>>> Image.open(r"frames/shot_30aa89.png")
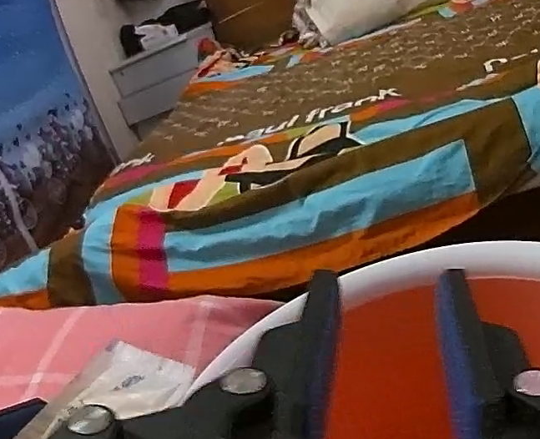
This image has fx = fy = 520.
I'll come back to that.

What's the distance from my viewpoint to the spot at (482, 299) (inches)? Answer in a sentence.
The camera sees the spot at (482, 299) at a depth of 11.5 inches.
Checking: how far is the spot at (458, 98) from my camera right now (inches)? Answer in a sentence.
The picture puts the spot at (458, 98) at a depth of 29.7 inches.
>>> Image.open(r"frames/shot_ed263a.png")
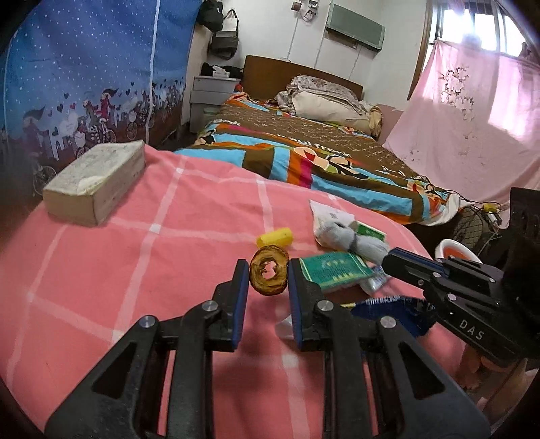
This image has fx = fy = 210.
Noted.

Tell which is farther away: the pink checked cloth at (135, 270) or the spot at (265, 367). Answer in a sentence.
Comparing the pink checked cloth at (135, 270) with the spot at (265, 367), the object at greater depth is the pink checked cloth at (135, 270).
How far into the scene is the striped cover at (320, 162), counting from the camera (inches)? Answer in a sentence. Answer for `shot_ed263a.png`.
The camera is separated from the striped cover at (320, 162) by 23.9 inches.
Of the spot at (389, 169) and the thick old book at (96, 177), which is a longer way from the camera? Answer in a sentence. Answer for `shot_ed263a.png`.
Of the spot at (389, 169) and the thick old book at (96, 177), the more distant from the viewpoint is the spot at (389, 169).
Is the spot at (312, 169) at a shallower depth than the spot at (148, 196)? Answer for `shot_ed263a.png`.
nope
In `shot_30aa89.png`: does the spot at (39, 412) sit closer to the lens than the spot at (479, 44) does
yep
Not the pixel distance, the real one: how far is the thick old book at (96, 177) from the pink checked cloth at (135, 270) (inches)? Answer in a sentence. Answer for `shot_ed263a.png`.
The direct distance between the thick old book at (96, 177) and the pink checked cloth at (135, 270) works out to 4.2 inches.
